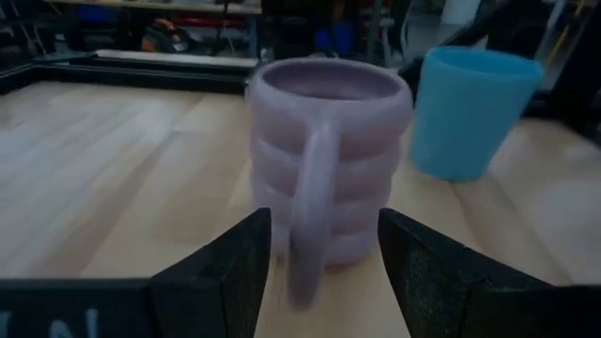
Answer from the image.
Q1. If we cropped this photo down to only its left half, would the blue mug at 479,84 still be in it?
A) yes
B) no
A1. B) no

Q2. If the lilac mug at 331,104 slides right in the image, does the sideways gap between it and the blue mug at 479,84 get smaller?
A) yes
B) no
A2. A) yes

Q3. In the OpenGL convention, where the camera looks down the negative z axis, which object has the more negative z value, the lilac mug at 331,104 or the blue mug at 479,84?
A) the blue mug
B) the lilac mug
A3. A) the blue mug

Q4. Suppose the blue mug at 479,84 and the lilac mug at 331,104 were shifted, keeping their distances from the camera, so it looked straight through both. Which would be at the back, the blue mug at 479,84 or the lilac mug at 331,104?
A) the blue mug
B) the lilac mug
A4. A) the blue mug

